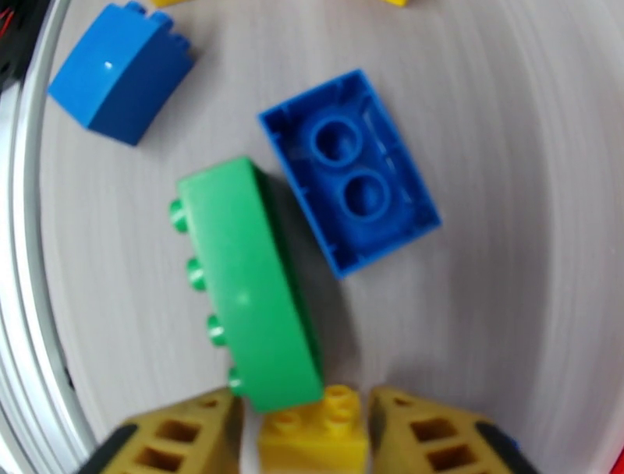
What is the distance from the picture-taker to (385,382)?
10.7 cm

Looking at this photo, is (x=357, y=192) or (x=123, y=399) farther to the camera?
(x=123, y=399)

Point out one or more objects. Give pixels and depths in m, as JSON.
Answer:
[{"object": "upturned blue brick", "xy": [350, 202], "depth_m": 0.087}, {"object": "long green brick", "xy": [249, 289], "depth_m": 0.074}, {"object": "small yellow brick", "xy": [317, 433], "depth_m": 0.079}]

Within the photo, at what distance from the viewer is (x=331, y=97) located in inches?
3.38

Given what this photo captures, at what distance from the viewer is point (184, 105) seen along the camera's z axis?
10.2 centimetres

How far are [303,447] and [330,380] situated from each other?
0.111ft

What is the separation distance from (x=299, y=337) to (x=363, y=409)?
0.05m

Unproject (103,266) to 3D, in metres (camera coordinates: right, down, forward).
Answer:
(-0.080, 0.011, 0.106)

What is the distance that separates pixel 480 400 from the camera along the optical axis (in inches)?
4.23

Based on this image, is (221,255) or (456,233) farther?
(456,233)

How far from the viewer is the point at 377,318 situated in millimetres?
106

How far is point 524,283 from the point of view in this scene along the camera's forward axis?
0.10m

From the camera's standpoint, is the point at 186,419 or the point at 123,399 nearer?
the point at 186,419

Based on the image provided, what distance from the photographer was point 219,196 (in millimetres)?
73

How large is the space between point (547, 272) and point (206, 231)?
0.12 meters

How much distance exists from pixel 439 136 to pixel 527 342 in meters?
0.09

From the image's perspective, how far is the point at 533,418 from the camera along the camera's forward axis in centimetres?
10.8

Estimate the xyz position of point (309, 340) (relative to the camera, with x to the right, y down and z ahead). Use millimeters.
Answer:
(0, 26, 83)
